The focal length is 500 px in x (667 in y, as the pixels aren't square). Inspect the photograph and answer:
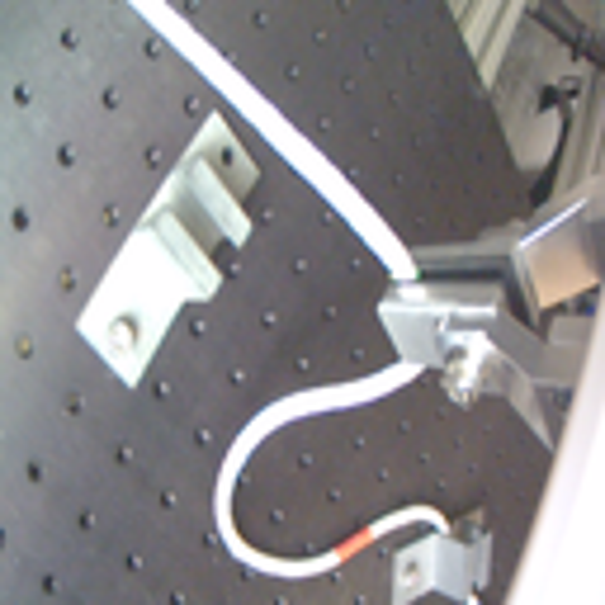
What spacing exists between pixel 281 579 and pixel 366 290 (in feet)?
0.39

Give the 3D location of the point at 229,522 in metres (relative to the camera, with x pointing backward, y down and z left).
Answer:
(-0.208, 0.070, 0.030)

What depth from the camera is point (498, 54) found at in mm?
365

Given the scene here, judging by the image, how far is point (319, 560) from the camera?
239 mm

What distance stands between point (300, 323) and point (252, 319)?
26mm

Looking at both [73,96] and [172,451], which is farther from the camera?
[172,451]

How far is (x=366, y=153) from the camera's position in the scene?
0.26m

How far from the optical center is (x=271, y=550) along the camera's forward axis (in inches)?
8.91

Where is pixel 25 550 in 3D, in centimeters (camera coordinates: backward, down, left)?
(-16.2, 6.8, 10.2)

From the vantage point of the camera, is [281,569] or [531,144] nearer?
[281,569]

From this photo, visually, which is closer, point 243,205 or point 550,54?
point 243,205

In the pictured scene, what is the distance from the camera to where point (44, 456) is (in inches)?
6.57

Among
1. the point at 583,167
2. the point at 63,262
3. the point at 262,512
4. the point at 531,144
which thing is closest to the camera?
the point at 63,262

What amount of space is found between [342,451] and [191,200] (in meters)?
0.12

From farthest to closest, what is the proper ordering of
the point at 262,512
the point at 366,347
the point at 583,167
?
1. the point at 583,167
2. the point at 366,347
3. the point at 262,512

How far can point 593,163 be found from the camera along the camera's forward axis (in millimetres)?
503

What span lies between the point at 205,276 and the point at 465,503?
230mm

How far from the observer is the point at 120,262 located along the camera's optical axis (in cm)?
18.1

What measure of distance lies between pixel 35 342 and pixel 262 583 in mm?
131

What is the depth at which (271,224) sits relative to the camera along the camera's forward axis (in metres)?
0.23

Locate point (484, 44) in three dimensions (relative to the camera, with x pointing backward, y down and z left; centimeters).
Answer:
(-35.6, -15.3, -14.4)

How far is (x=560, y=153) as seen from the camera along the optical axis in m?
0.59

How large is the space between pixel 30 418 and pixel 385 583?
20.4 cm
